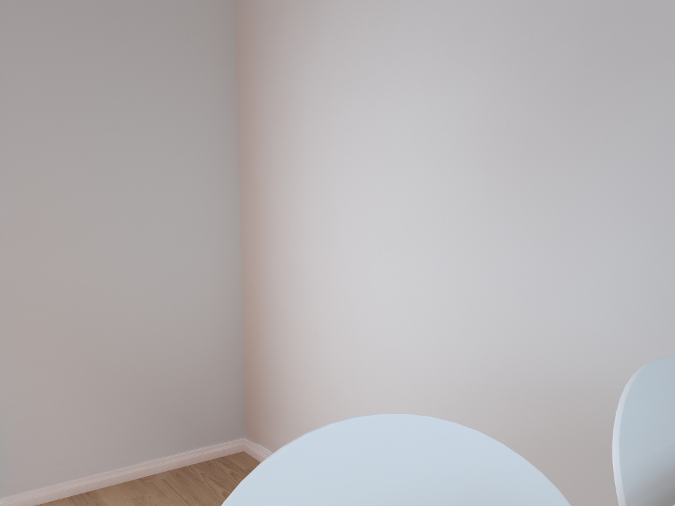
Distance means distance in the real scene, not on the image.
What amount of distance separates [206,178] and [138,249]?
456 millimetres

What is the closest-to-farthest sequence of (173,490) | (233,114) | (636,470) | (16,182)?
(636,470), (16,182), (173,490), (233,114)

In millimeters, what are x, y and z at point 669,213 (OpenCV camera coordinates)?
(723, -68, 1209)

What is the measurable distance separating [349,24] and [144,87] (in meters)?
0.99

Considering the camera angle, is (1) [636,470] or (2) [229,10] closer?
(1) [636,470]

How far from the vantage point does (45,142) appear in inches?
91.2

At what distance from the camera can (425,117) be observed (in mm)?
1773

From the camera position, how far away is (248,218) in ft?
8.98

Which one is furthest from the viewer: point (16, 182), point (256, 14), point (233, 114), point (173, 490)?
point (233, 114)

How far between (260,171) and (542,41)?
1.45m

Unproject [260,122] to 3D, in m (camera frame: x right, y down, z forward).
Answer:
(-0.27, -0.55, 2.61)

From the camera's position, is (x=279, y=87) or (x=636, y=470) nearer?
(x=636, y=470)

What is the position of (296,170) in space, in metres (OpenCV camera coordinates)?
(-0.10, -0.31, 2.38)

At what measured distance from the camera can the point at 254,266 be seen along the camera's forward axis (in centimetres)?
270

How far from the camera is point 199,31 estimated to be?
2674 millimetres

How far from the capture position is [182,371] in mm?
2658

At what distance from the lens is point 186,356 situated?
2667 mm

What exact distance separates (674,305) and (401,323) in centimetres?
84

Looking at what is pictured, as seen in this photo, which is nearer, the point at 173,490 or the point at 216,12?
the point at 173,490

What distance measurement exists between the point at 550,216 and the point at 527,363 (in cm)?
38

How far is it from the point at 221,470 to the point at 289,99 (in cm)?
164

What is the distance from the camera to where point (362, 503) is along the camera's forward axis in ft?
2.00

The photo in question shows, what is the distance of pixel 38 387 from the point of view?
7.60 feet
